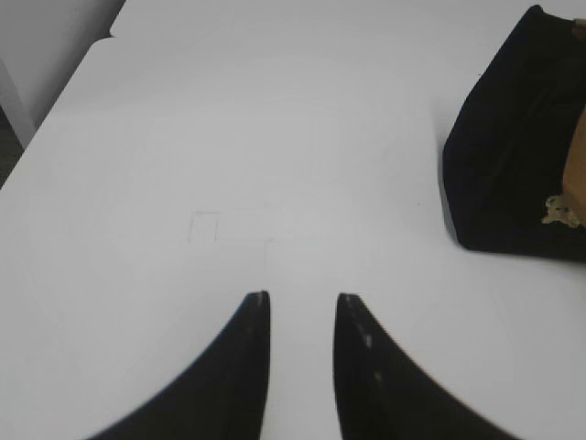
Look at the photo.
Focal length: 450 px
Is the black bag at 513,156 further away from the camera than the faint pencilled square at 204,225?
A) No B) Yes
A
Which one is farther, camera-wise: point 223,165 or point 373,330?
A) point 223,165 B) point 373,330
A
How far is the black bag at 513,156 located from the faint pencilled square at 204,225?
A) 134 mm B) 1349 mm C) 624 mm D) 289 mm
D
the depth at point 270,248?
A) 99 mm B) 437 mm C) 208 mm
B
Quick one: point 52,178 nearer the lens than point 292,341?
A) No B) Yes
A
